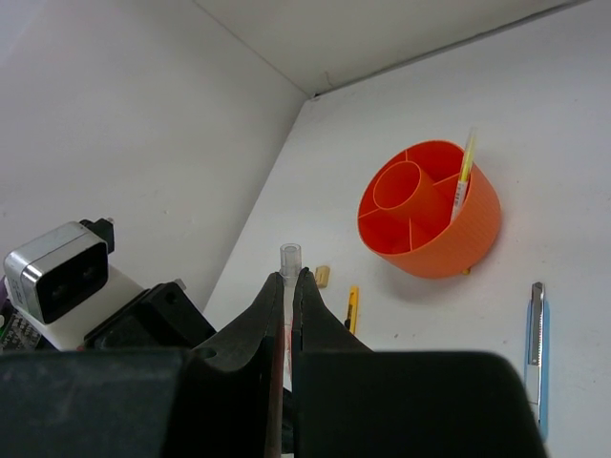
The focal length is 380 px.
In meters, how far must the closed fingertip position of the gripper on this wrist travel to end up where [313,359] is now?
0.116

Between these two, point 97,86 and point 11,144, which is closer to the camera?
point 11,144

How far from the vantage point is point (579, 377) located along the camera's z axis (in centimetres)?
31.4

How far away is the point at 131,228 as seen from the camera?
806mm

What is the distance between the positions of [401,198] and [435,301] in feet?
0.420

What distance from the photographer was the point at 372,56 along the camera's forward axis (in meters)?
0.785

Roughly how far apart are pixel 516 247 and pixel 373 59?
0.548 m

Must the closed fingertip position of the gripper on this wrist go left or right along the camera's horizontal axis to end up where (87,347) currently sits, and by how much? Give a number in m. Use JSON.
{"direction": "left", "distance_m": 0.114}

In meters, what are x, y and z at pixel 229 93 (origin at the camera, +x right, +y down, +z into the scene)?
(-0.188, -0.334, 0.910)

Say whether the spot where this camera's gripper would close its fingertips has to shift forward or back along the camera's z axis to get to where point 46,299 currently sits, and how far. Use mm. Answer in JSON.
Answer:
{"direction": "forward", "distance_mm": 41}

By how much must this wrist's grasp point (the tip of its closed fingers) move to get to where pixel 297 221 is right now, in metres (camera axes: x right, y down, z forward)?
(-0.014, -0.039, 0.601)

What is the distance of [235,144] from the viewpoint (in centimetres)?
92.6

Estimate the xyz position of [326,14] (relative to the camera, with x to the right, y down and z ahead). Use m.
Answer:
(0.038, -0.421, 0.726)

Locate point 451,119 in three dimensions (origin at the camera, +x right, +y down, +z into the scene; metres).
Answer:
(0.217, -0.169, 0.567)

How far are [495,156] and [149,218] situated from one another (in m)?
0.686

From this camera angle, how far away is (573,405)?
0.309 metres

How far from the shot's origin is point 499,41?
567 mm

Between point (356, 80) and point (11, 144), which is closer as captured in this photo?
point (11, 144)

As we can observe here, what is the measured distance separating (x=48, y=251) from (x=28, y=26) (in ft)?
2.436

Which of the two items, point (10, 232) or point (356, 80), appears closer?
point (10, 232)

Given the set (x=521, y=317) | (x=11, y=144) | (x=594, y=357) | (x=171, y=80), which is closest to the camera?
(x=594, y=357)

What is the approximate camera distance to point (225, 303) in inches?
31.87

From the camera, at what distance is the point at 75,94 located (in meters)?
0.738

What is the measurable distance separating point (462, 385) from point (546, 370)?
0.376m

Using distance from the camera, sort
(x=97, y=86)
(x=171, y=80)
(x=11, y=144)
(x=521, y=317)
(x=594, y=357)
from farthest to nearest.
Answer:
(x=171, y=80) > (x=97, y=86) > (x=11, y=144) > (x=521, y=317) > (x=594, y=357)

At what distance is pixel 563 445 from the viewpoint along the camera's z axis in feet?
0.992

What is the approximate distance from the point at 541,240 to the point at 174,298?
1.187ft
